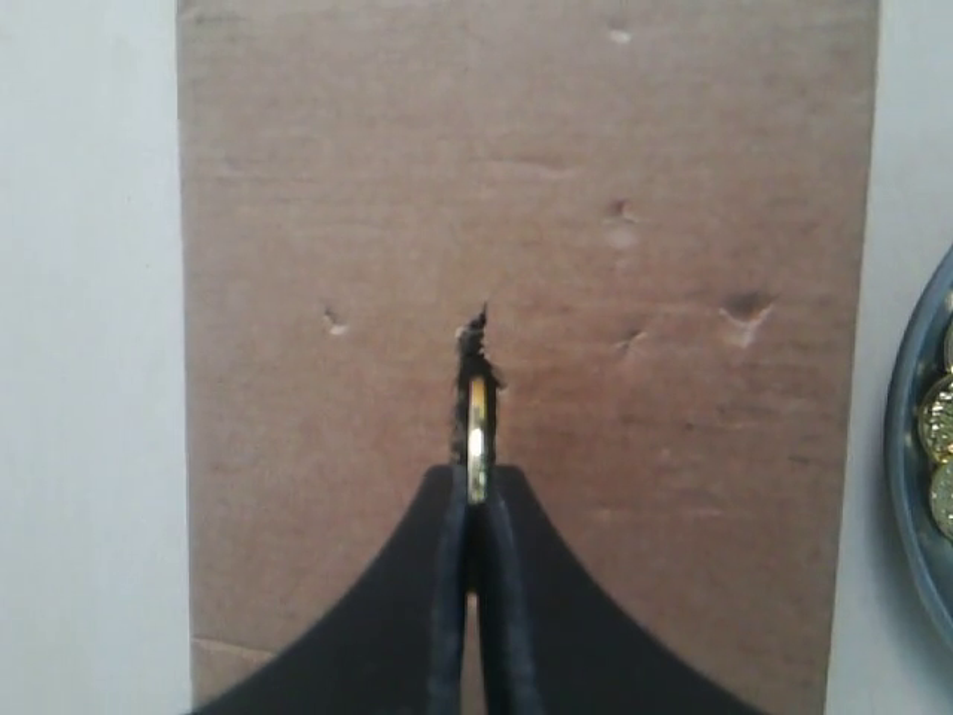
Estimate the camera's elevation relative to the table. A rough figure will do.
0.24 m

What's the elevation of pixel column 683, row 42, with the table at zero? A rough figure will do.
0.11 m

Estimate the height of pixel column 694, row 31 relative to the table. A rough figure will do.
0.11 m

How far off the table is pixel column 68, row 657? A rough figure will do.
0.00 m

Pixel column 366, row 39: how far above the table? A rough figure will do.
0.11 m

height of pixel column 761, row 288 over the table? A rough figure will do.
0.11 m

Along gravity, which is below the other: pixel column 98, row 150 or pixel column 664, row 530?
pixel column 98, row 150

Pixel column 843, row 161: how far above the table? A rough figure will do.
0.11 m

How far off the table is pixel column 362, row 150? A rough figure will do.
0.11 m

